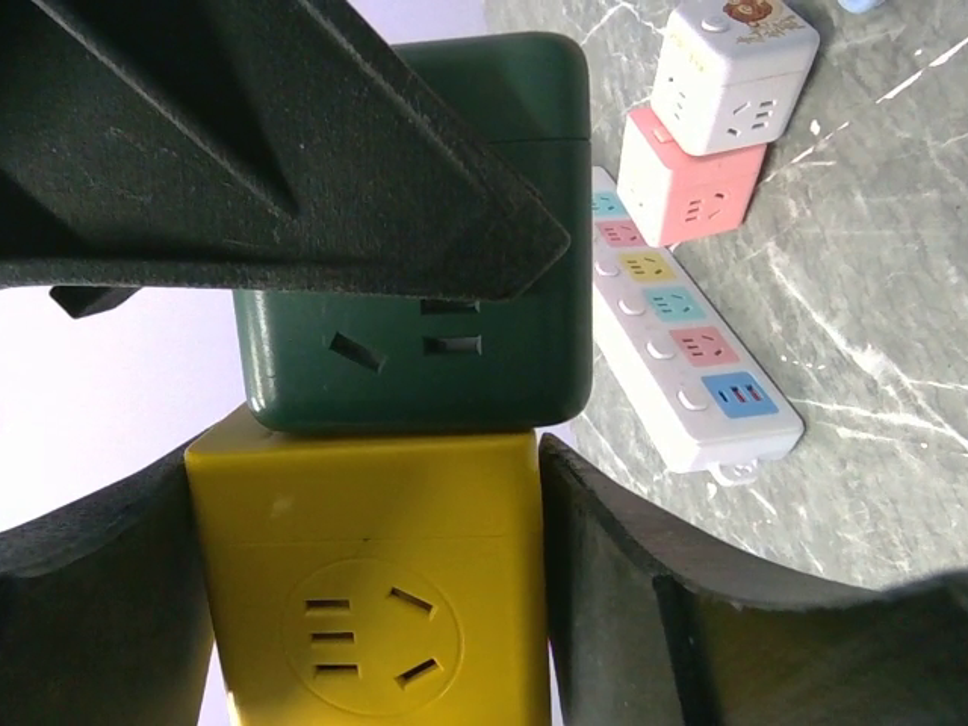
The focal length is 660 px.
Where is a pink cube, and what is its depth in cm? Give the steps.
Position in the image: (684, 192)
Endpoints: (620, 167), (746, 206)
Apparent span = √((746 - 620)² + (206 - 167)²) = 132 px
Physical span ≈ 7.6 cm
Distance from the camera = focal length × physical span / apparent span = 660 × 7.6 / 132 = 38.0 cm
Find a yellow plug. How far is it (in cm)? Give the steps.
Position in the image: (372, 536)
Endpoints: (206, 566), (542, 566)
Apparent span = 542 - 206 = 336 px
Physical span ≈ 5.5 cm
Distance from the camera = focal length × physical span / apparent span = 660 × 5.5 / 336 = 10.8 cm
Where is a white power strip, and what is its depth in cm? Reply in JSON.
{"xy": [714, 412], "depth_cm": 37.0}
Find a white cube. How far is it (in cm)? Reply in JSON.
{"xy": [741, 44], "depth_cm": 30.9}
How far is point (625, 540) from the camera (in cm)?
8.6
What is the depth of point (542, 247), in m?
0.088
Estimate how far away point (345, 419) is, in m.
0.104
